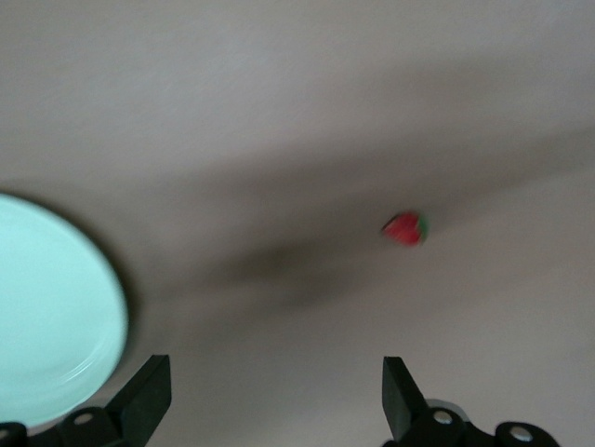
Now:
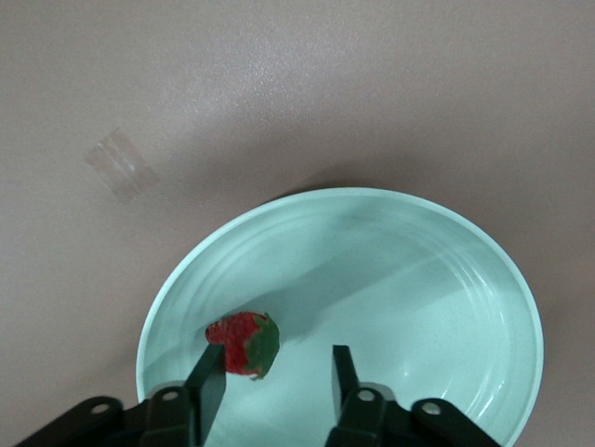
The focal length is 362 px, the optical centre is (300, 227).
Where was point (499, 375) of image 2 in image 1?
[114, 334]
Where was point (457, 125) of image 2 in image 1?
[104, 174]
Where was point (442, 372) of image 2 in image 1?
[83, 327]
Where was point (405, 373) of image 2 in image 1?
[57, 323]
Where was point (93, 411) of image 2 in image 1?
on the gripper
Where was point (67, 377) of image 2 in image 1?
out of view
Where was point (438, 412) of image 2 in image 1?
on the gripper
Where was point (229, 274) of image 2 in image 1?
out of view
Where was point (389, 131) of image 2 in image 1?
[58, 168]
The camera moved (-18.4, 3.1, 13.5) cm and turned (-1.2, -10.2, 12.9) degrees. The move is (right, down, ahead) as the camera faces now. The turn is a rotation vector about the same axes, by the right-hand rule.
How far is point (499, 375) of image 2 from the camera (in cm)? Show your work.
Match in image 1: (114, 334)
Lens distortion: small
Corrected for the turn = (114, 334) rotated by (1.2, 10.2, -12.9) degrees = (215, 348)
Disparity in x = 215 - 499 = -284 px
Pixels from centre = 215 - 300 = -85 px
Depth = (focal length * move right - pixels from centre * move ahead) / disparity = (362 * (-18.4) - (-85) * 13.5) / (-284) = (-6660.8 - (-1147.5)) / (-284) = -5513.3 / (-284) = 19.4 cm
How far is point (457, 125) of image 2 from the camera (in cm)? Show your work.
Match in image 1: (104, 174)
Lens distortion: small
Corrected for the turn = (104, 174) rotated by (1.2, 10.2, -12.9) degrees = (173, 206)
Disparity in x = 173 - 457 = -284 px
Pixels from centre = 173 - 300 = -127 px
Depth = (focal length * move right - pixels from centre * move ahead) / disparity = (362 * (-18.4) - (-127) * 13.5) / (-284) = (-6660.8 - (-1714.5)) / (-284) = -4946.3 / (-284) = 17.4 cm
